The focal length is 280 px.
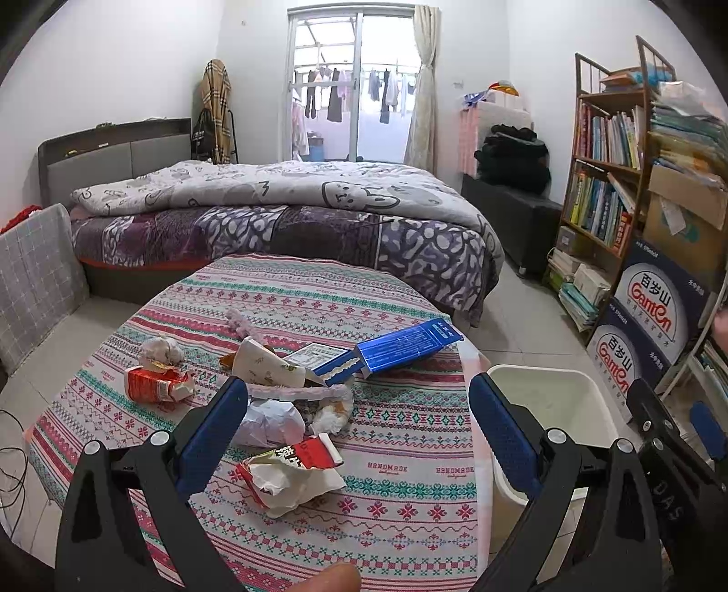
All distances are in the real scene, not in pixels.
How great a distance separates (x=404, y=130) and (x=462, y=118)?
0.594 meters

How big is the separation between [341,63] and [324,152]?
0.992 metres

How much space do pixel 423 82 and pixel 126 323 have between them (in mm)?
2690

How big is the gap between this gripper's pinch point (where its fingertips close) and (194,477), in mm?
87

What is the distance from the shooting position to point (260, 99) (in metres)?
2.158

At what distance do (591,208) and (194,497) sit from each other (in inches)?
56.85

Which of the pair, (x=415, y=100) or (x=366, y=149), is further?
(x=366, y=149)

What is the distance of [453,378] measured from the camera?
0.356 m

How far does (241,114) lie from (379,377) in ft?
9.908

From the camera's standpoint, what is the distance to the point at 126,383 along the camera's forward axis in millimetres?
262

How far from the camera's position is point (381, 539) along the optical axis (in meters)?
0.182

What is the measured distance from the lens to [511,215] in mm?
1307

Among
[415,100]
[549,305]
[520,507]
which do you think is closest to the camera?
[520,507]

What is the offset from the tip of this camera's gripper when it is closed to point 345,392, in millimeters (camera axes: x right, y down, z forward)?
(-15, 67, 173)

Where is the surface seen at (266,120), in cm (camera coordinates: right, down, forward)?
(-92.0, -180.8, 227.0)

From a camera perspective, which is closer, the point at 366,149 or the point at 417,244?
the point at 417,244

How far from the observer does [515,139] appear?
1.418 m

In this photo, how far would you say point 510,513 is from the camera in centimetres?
20.7

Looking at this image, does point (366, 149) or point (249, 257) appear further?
point (366, 149)

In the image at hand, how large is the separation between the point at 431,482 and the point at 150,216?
108.7 cm

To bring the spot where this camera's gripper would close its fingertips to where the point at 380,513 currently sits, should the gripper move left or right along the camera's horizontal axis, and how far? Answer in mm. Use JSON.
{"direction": "right", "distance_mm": 21}

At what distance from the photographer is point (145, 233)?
2.358 feet

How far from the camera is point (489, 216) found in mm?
1647

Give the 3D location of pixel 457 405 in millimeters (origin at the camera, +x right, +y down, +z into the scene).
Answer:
(122, 129, 315)

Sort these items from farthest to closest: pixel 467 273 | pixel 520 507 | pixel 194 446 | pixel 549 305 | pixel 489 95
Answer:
pixel 489 95 > pixel 549 305 > pixel 467 273 > pixel 520 507 > pixel 194 446

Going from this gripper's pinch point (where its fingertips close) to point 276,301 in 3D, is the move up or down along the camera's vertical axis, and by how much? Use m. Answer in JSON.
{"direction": "up", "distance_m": 0.036}

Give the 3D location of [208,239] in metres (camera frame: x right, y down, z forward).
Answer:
(-0.418, -0.172, 0.690)
